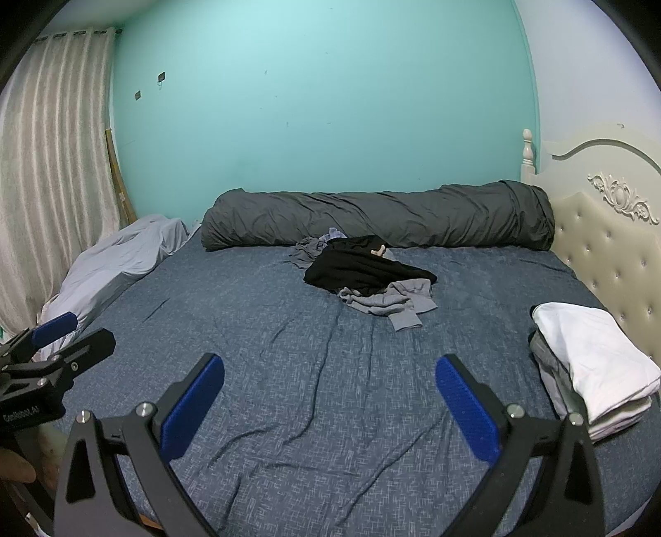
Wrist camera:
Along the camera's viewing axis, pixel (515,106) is 33 in out.
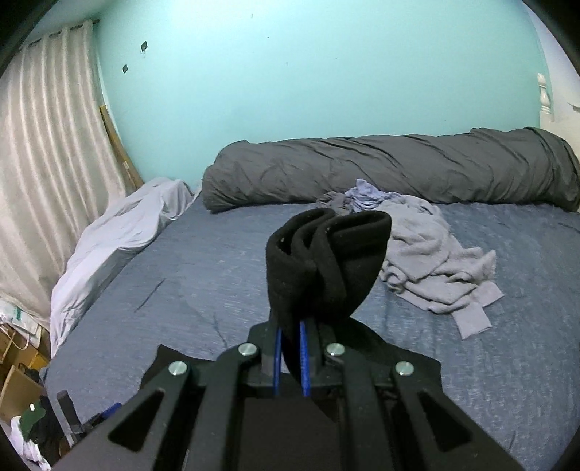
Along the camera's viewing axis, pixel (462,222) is 21 in out.
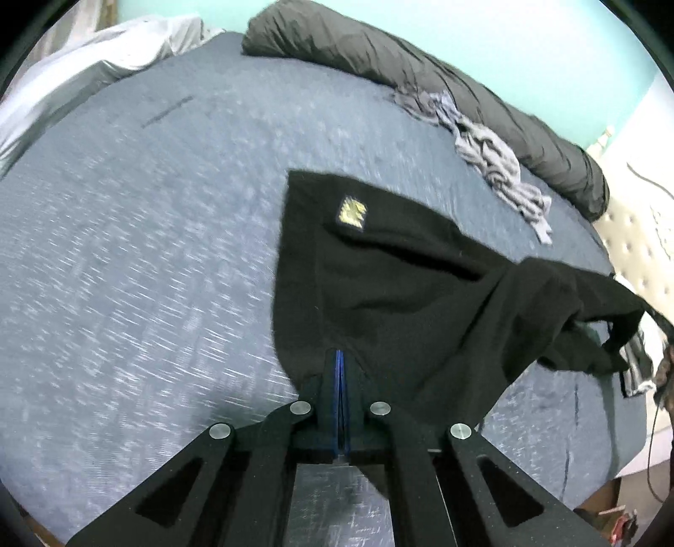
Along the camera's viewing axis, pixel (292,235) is 9 in out.
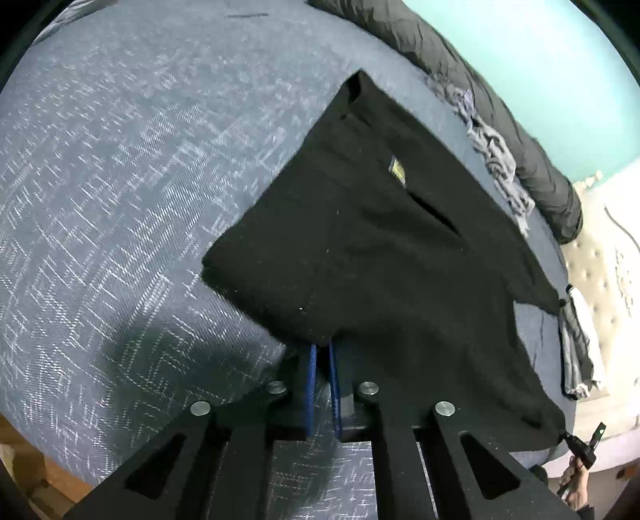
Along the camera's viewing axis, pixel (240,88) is 7 in out.
